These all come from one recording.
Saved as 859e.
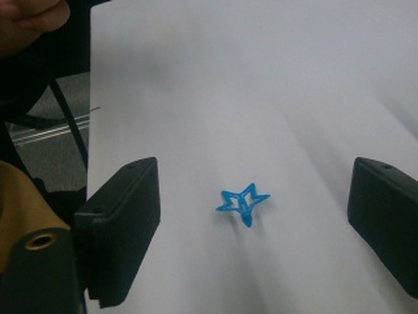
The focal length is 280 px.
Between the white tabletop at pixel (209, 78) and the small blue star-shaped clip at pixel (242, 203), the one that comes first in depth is the small blue star-shaped clip.
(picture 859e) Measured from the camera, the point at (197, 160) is 19.6 cm away.
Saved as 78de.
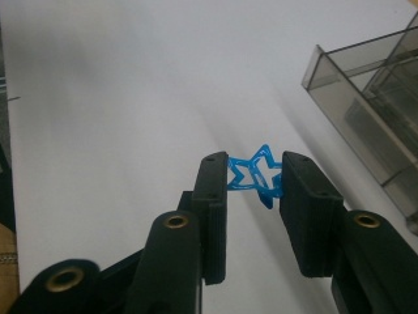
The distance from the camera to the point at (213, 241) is 6.8 cm.
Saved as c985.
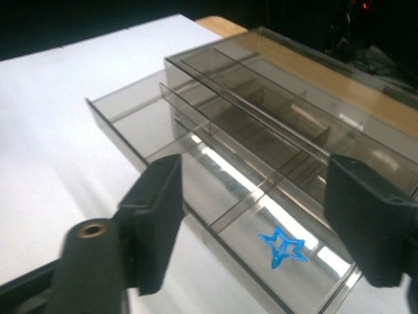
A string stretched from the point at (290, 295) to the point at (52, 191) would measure 24.4 cm.
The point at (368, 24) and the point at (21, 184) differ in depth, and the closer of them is the point at (21, 184).
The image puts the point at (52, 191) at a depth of 29.3 cm.
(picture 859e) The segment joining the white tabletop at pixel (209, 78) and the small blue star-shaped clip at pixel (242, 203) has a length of 12.6 cm.
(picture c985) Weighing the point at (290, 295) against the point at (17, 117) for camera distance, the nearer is the point at (290, 295).
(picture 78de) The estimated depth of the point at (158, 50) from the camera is 29.2 cm.
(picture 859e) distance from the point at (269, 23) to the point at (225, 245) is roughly 24.1 cm
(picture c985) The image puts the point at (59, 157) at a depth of 32.6 cm.
